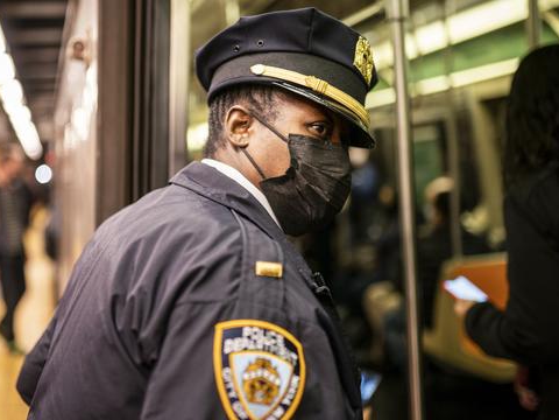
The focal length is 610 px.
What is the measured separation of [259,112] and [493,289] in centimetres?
204

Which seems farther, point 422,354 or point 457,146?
point 457,146

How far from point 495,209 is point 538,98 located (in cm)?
300

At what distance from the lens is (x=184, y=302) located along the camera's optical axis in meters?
0.82

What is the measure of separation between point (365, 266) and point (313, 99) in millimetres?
5206

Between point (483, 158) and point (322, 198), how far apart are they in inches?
150

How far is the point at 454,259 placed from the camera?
4340 mm

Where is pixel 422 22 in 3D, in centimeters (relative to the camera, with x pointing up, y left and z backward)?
(137, -104, -454)

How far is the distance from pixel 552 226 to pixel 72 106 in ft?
10.0

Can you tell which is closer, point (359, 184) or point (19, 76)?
point (359, 184)

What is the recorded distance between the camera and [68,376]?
924mm

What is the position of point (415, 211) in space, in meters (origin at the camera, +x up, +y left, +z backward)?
(-0.01, -0.45, -2.05)

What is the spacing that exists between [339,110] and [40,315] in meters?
7.50

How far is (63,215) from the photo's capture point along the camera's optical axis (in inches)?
240

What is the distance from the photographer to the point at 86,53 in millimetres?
2010

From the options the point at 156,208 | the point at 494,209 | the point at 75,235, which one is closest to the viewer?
the point at 156,208

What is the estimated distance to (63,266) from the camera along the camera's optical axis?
508cm

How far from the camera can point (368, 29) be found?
424 centimetres

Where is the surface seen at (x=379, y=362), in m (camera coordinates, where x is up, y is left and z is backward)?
(-1.18, -0.77, -4.81)

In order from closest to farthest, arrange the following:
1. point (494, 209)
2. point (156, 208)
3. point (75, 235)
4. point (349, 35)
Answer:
point (156, 208), point (349, 35), point (75, 235), point (494, 209)

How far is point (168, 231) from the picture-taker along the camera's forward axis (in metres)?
0.90

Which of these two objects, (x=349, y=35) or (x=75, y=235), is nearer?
(x=349, y=35)

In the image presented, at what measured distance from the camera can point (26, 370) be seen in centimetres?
117
